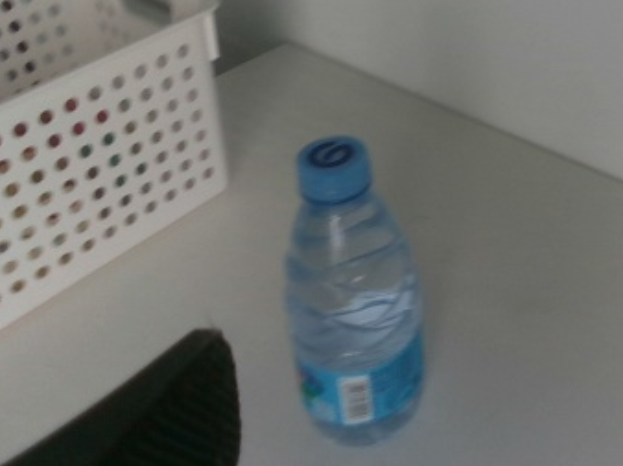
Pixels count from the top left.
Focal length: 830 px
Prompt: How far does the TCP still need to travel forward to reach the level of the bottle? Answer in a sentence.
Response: The forward distance from the fingertips along the gripper's axis to the bottle is 8.9 in.

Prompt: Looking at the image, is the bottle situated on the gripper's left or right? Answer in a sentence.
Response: Relative to my fingers, the bottle is on my left.

